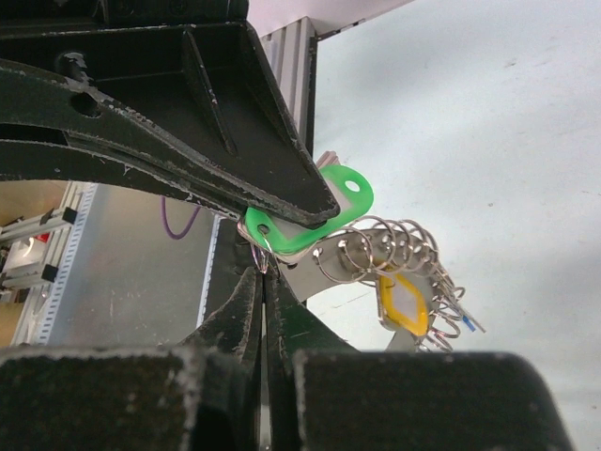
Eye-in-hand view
depth of the surface at <446, 35>
Reply in plain English.
Answer: Looking through the camera, the surface at <446, 35> is about 0.519 m away.
depth of the green tag at <356, 198>
Reply in plain English.
Answer: Looking through the camera, the green tag at <356, 198> is about 0.139 m away.
depth of the surface at <69, 175>
Reply in plain English.
Answer: Looking through the camera, the surface at <69, 175> is about 0.137 m away.
